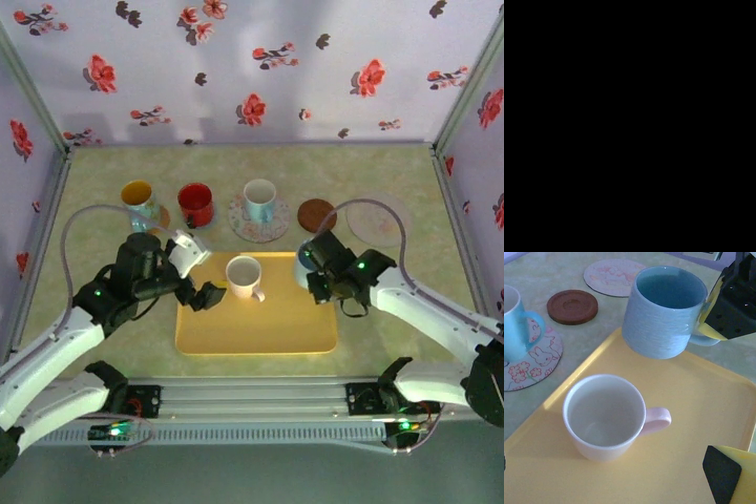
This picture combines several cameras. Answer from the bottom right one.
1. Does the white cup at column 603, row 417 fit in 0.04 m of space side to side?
No.
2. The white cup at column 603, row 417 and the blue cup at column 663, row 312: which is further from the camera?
The white cup.
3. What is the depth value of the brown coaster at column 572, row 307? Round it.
0.44 m.
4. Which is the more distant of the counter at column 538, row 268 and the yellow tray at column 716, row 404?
The counter.
